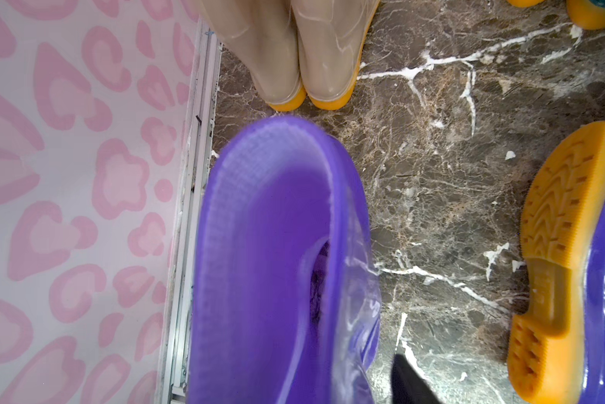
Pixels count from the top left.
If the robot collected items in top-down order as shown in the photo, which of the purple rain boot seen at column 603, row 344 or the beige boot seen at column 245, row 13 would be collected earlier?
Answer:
the beige boot
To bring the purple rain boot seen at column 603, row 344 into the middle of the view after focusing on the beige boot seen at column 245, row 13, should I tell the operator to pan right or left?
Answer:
right
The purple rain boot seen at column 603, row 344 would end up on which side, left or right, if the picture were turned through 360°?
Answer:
right
